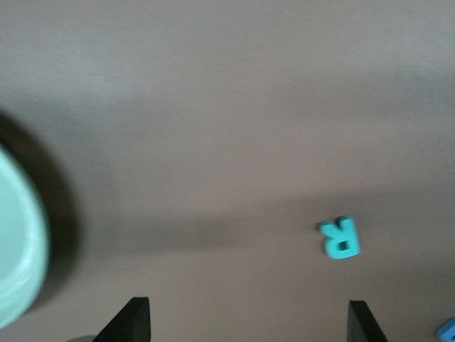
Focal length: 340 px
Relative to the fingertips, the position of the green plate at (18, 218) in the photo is higher.
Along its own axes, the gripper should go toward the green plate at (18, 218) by 7 inches to the left and 1 inch up.
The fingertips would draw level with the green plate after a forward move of 4 inches.
